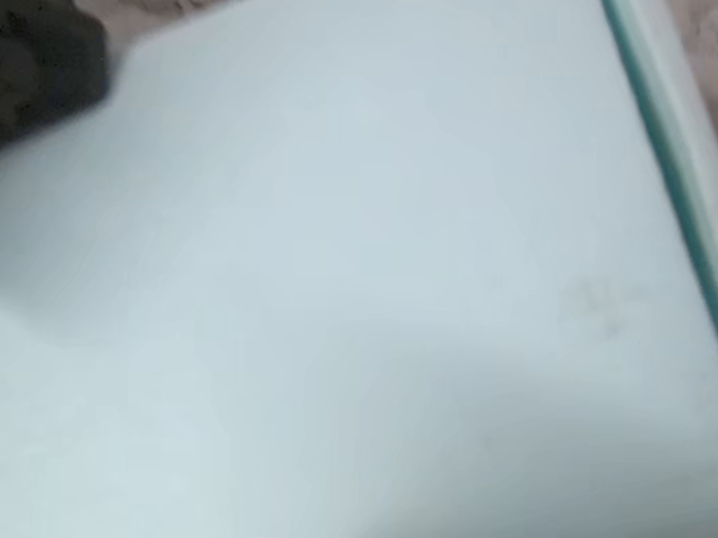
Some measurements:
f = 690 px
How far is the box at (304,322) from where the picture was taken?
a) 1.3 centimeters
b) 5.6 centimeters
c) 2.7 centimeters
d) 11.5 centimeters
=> d)
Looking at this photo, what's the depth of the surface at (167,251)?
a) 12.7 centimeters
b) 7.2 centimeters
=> a)
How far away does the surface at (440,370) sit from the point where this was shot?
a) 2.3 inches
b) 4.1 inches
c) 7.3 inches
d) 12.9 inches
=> b)
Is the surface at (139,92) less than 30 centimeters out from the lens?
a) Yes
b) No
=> a)
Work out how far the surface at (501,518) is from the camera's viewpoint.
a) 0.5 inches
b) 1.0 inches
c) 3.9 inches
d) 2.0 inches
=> c)
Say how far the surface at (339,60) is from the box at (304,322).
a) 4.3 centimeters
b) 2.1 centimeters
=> a)
